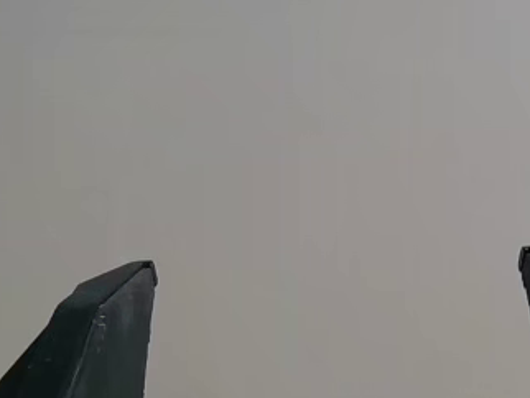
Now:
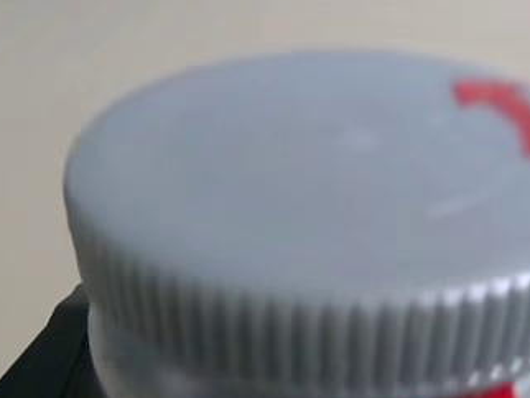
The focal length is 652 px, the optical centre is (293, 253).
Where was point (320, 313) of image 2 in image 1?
out of view
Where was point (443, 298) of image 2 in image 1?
out of view
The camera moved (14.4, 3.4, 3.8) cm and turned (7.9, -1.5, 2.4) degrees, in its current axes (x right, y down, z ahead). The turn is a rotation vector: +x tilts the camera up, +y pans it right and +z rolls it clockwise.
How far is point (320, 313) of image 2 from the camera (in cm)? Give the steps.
In image 1: out of view, so can't triangulate
Depth ≈ 5.9 cm
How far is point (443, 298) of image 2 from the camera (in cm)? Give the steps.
In image 1: out of view, so can't triangulate
Depth ≈ 5.9 cm
